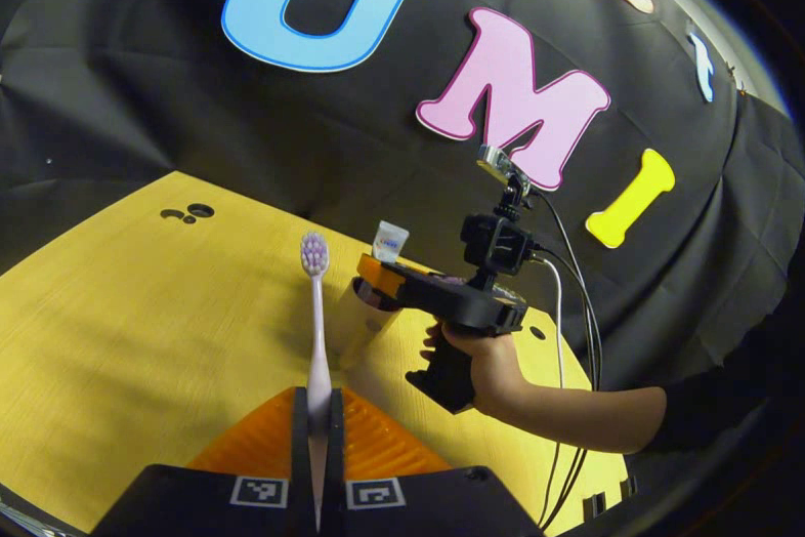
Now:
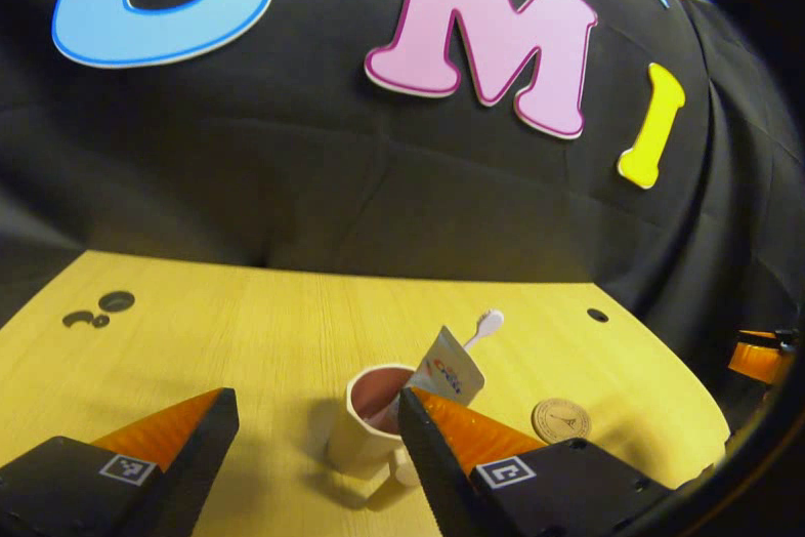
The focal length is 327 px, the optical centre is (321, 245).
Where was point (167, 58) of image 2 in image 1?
[298, 68]
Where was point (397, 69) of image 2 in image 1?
[435, 116]
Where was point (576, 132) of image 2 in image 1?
[553, 187]
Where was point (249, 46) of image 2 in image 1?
[351, 75]
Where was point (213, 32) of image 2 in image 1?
[333, 61]
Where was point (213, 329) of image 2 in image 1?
[264, 244]
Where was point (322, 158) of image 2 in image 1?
[370, 158]
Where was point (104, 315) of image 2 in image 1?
[192, 216]
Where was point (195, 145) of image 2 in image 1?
[294, 126]
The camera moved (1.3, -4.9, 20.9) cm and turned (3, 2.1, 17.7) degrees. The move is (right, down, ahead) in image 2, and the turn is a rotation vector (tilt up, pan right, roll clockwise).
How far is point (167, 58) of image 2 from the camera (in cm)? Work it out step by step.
Same point in image 1: (298, 68)
Lens distortion: too large to triangulate
Depth ≈ 27.5 cm
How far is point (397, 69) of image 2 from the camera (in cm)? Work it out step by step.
Same point in image 1: (435, 116)
Lens distortion: too large to triangulate
Depth ≈ 30.8 cm
